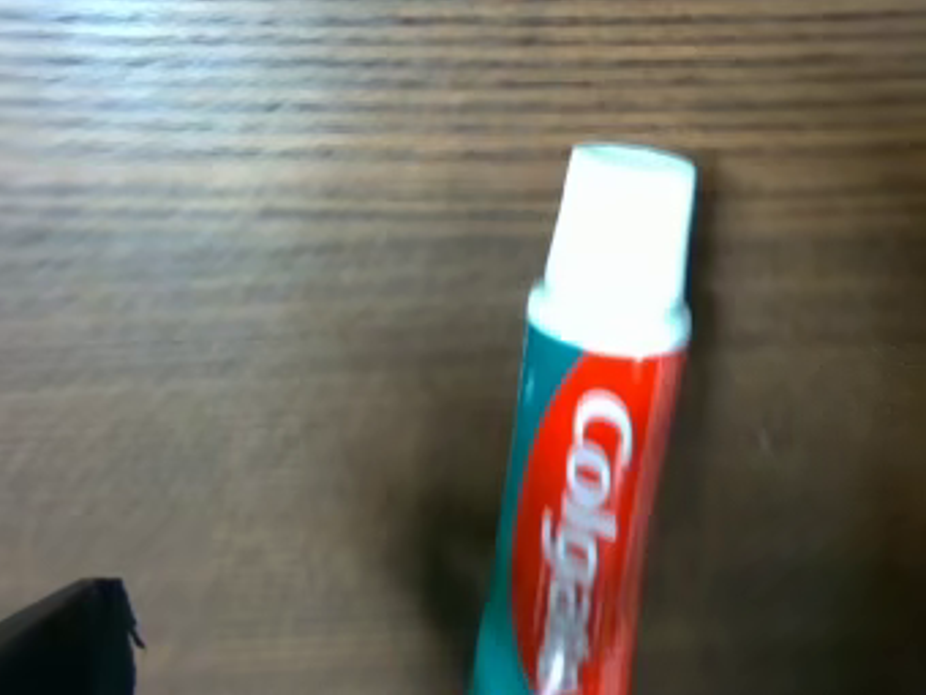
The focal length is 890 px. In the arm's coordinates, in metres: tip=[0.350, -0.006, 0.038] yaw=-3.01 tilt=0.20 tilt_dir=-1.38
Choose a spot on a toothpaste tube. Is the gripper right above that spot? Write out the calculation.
Toothpaste tube: at (605, 339)
Spot straight below the gripper: (557, 520)
Error right in the picture ≈ 0.005 m
Error up in the picture ≈ 0.026 m
Picture right, in the arm's axes = (cos(yaw), sin(yaw)) = (cos(-3.01), sin(-3.01)) = (-0.991, -0.131)
Picture up, in the arm's axes = (-sin(yaw), cos(yaw)) = (0.131, -0.991)
Move = error right × picture right + error up × picture up = 0.005 × (-0.991, -0.131) + 0.026 × (0.131, -0.991) = (-0.002, -0.026) m
New position = tip + move = (0.350, -0.006) + (-0.002, -0.026) = (0.348, -0.032) m
Distance to move = √((-0.002)² + (-0.026)²) = 0.026 m
Lined up (within 0.02 m)? 0.026 ≥ 0.02, so no
